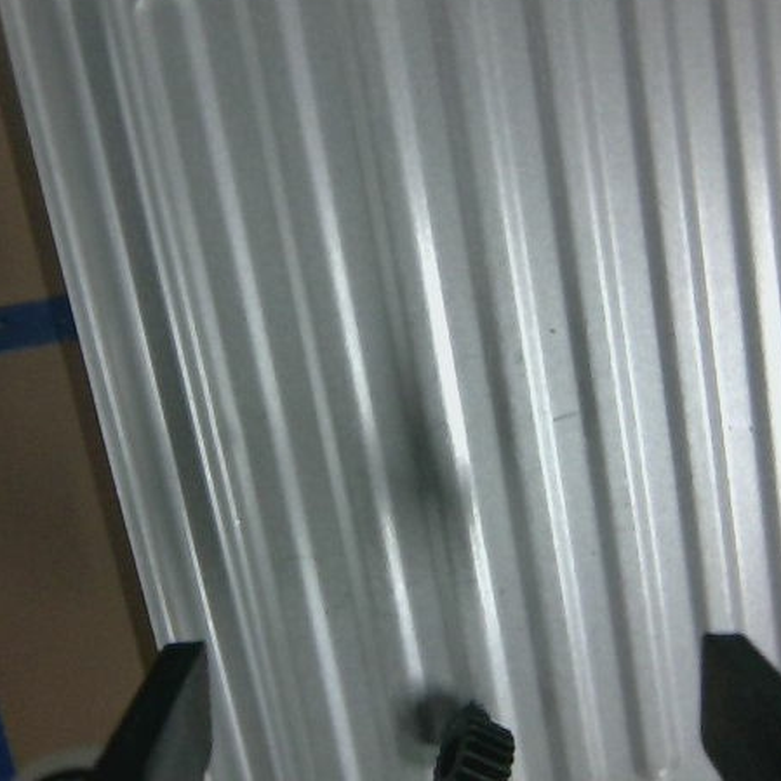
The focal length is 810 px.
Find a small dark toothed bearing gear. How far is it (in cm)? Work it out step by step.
Position in the image: (477, 747)
Edge pixels: (442, 741), (513, 741)
Size in the image = 513 - 442 = 71 px
Real size ~ 1.7 cm
Distance = focal length * real size / size in the image = 810 * 1.7 / 71 = 19.4 cm
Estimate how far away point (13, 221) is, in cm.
17.2
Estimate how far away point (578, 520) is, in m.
0.19
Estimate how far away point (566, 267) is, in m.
0.18
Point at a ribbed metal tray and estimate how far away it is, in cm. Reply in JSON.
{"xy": [487, 263], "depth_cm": 18.0}
